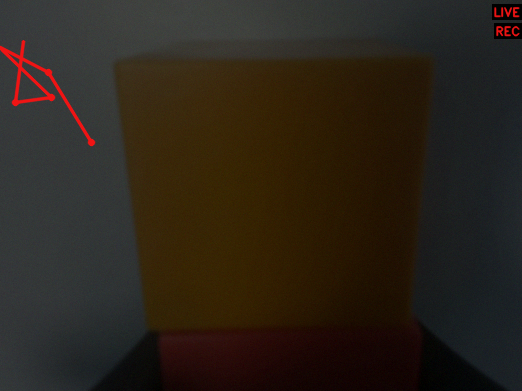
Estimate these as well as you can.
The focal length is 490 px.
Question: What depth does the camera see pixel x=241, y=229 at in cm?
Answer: 8.3

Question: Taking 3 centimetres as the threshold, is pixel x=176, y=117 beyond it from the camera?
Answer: yes

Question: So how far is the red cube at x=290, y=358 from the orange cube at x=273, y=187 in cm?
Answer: 3.2

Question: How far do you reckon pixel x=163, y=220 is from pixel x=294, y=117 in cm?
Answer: 2.8

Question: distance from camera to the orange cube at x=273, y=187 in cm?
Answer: 8.0

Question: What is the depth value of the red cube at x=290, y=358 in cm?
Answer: 8.9

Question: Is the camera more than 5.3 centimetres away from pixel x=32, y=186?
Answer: yes

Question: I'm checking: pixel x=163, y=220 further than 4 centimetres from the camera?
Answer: yes

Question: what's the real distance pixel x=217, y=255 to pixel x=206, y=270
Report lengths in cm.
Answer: 0.4

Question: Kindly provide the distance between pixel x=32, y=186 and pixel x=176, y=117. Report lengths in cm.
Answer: 7.0

